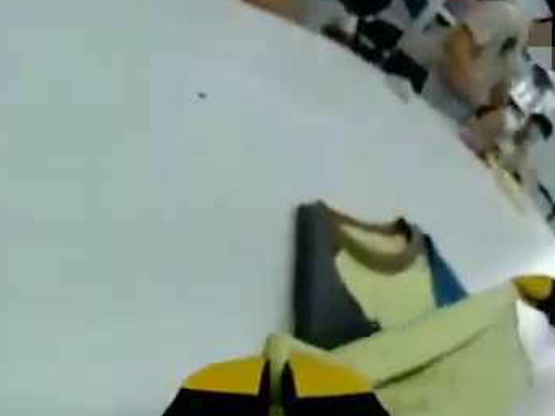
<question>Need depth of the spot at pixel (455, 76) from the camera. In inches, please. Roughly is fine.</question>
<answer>47 in, roughly.</answer>
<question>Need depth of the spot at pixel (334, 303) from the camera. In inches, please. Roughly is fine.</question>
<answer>9 in, roughly.</answer>
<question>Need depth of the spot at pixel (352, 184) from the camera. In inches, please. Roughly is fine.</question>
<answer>15 in, roughly.</answer>
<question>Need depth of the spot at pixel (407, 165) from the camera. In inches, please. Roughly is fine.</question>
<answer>21 in, roughly.</answer>
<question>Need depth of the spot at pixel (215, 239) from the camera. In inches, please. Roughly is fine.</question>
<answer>9 in, roughly.</answer>
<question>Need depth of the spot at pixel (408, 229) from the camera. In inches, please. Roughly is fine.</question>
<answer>14 in, roughly.</answer>
